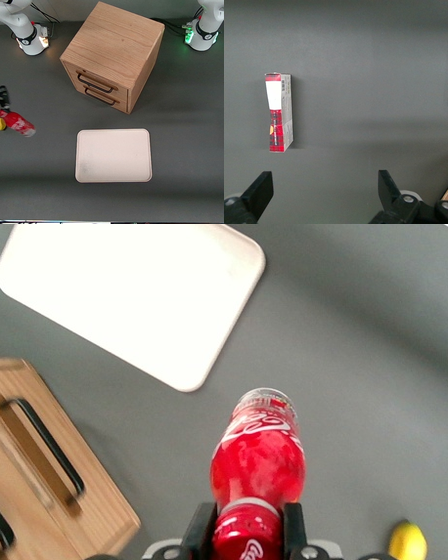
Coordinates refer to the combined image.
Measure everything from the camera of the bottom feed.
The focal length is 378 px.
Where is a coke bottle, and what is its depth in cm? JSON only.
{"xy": [255, 464], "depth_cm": 16.3}
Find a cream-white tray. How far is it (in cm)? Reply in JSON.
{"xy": [128, 269], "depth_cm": 60.8}
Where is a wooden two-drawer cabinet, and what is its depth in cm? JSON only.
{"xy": [10, 494], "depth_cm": 44.4}
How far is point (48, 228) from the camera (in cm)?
60.4
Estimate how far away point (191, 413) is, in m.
0.632
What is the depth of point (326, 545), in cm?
11.6
